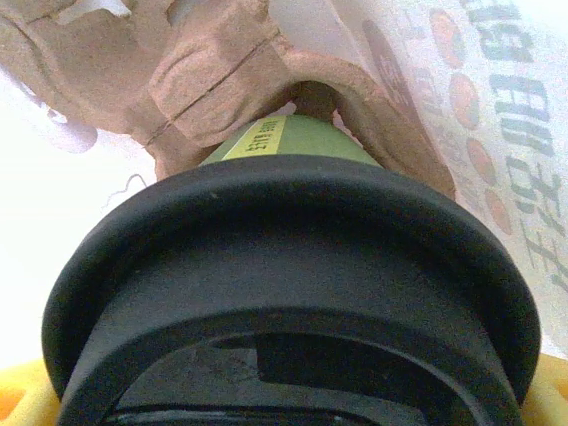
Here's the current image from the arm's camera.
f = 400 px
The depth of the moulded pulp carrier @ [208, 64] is 0.129m.
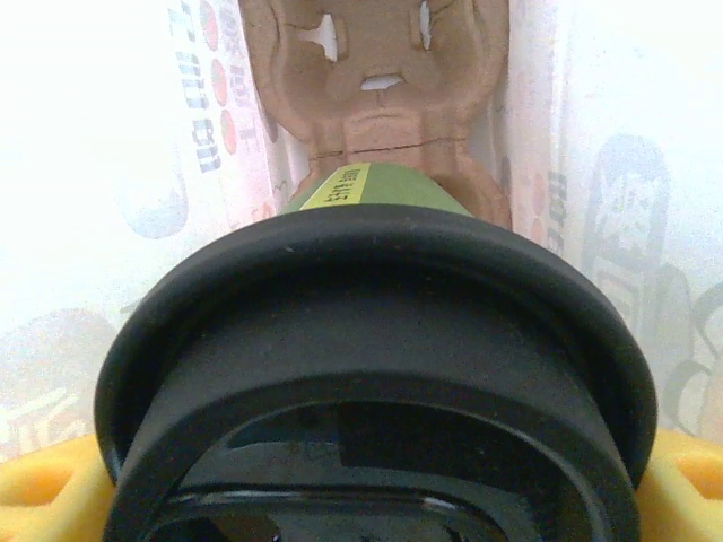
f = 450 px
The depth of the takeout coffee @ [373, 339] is 0.063m.
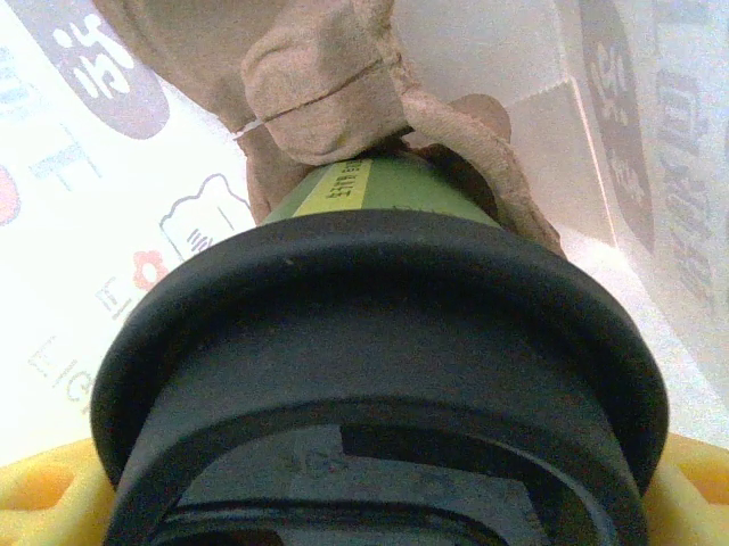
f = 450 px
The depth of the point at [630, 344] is 0.061m.
